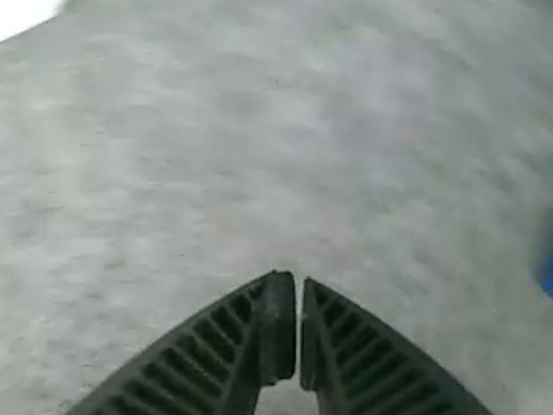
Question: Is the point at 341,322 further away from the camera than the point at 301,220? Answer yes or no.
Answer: No.

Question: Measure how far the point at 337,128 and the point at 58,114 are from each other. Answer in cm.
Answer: Around 8.8cm.

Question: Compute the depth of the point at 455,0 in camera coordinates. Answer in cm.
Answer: Close to 20.2cm.

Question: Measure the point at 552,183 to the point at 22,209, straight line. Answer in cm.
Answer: Approximately 17.4cm.

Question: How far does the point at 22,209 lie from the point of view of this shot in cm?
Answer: Approximately 24.1cm.

